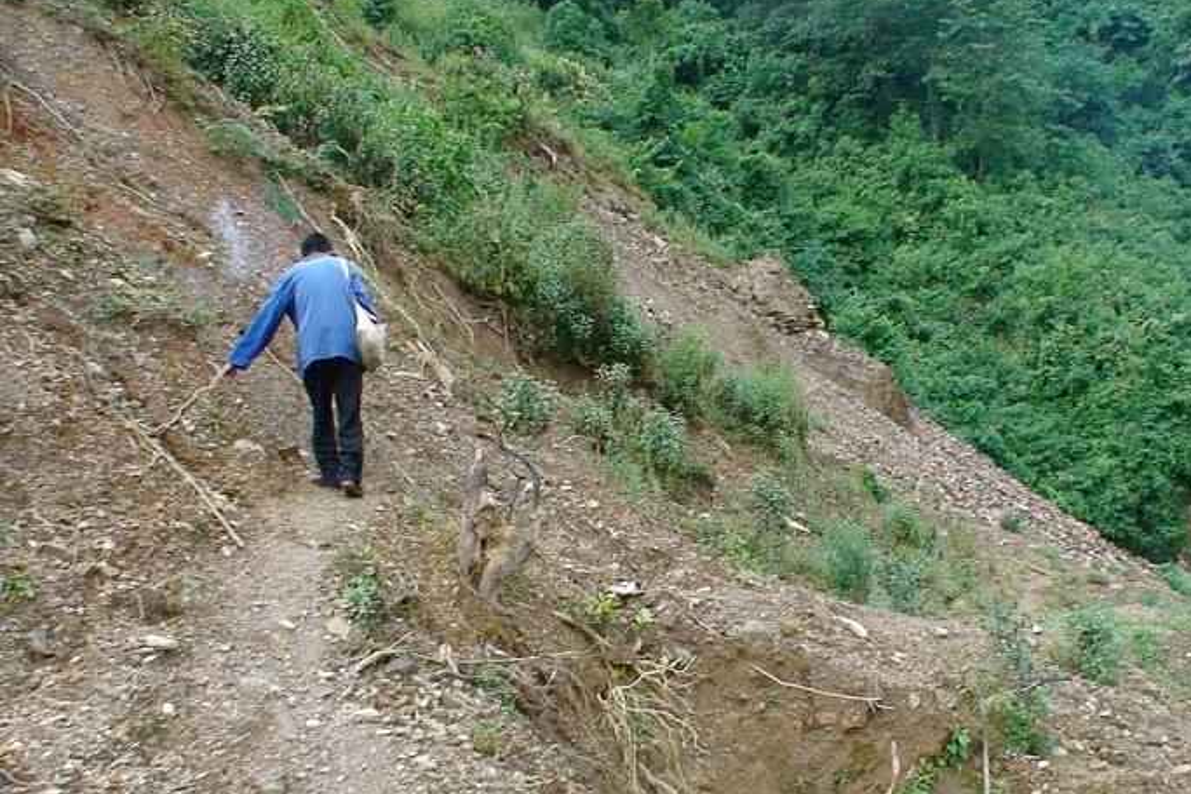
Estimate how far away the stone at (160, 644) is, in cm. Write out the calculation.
Opposite edges: (136, 641), (178, 645)
Real span ≈ 13.4 cm
Span in the image = √((178 − 136)² + (645 − 641)²) = 42 px
Focal length ≈ 1040 px
Distance from the camera = focal length × real span / span in the image = 1040 × 13.4 / 42 = 331.8 cm
